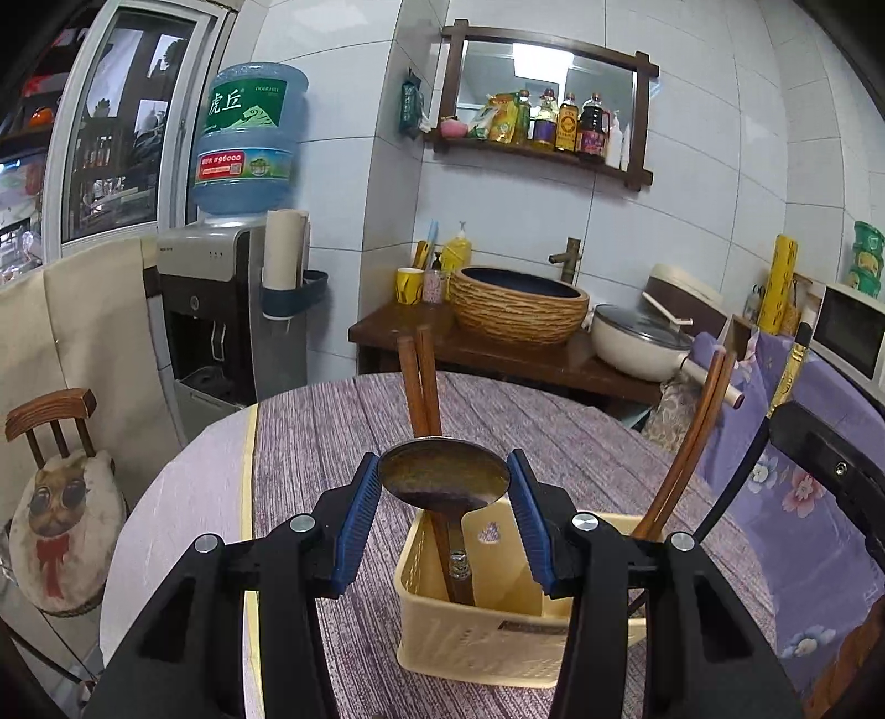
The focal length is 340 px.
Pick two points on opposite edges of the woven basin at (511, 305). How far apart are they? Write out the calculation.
Actual size ≈ 33.3 cm
Opposite edges: (450, 294), (582, 319)
Size in pixels = √((582 − 450)² + (319 − 294)²) = 134 px
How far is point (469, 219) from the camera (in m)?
1.066
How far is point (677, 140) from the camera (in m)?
0.766
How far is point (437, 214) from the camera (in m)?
1.080
